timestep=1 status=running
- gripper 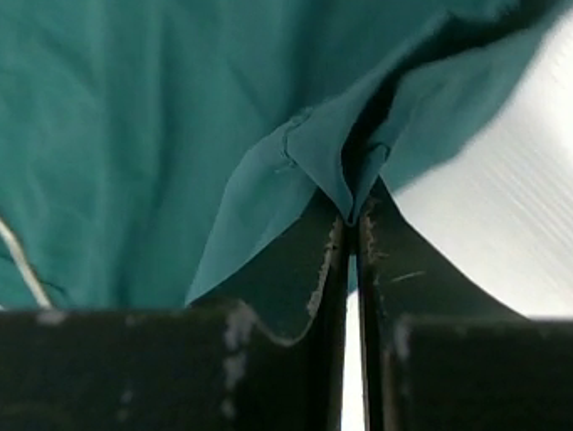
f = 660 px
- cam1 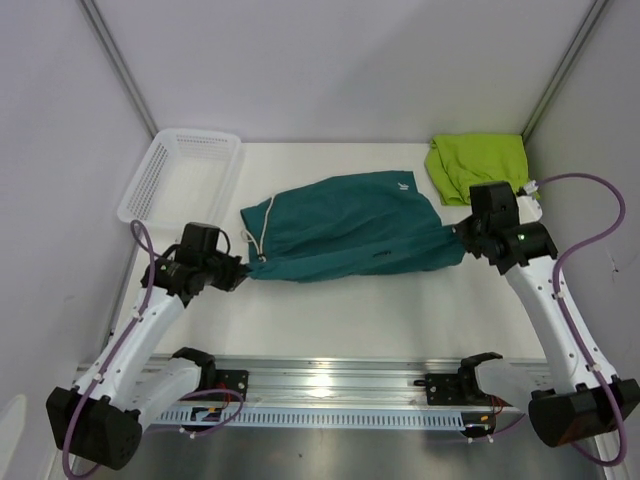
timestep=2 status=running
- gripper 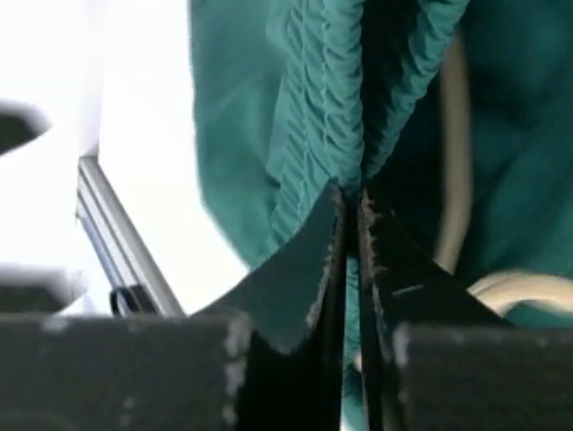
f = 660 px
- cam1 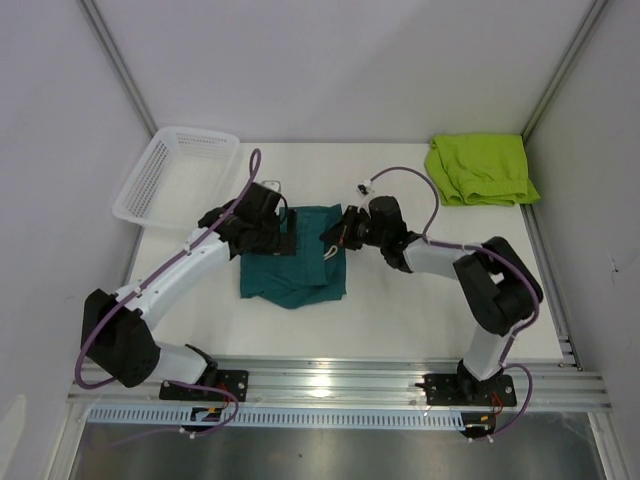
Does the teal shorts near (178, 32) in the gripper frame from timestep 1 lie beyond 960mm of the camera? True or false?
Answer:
false
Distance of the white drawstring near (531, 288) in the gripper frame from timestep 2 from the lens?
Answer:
about 184mm
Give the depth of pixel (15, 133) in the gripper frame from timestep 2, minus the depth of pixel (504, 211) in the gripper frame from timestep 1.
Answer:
-107mm
